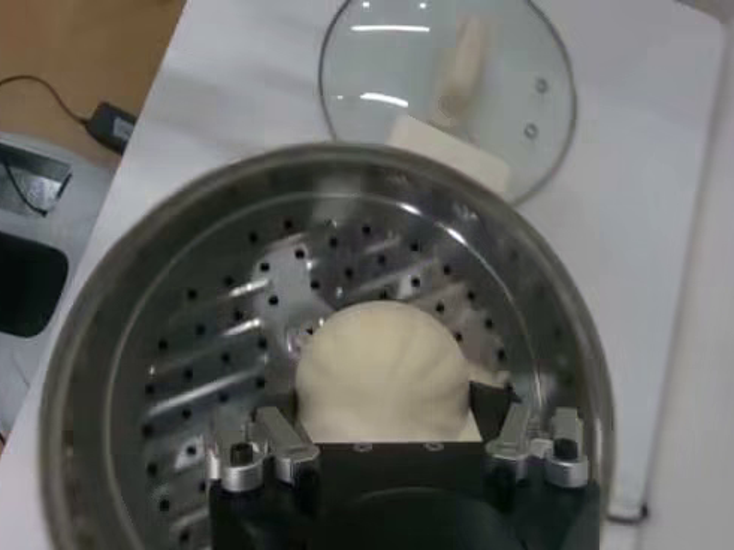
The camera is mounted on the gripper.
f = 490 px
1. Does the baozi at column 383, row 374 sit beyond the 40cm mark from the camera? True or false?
false
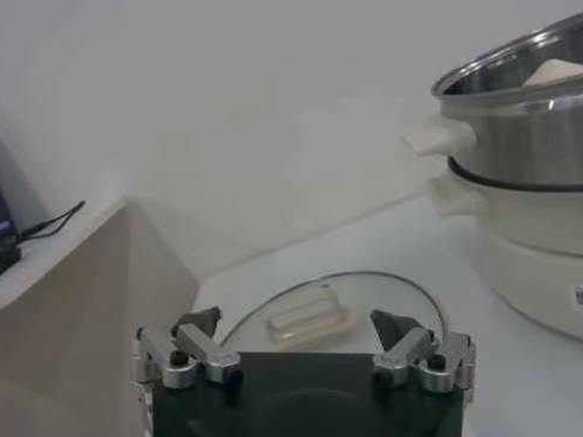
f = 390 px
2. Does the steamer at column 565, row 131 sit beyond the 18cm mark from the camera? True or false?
true
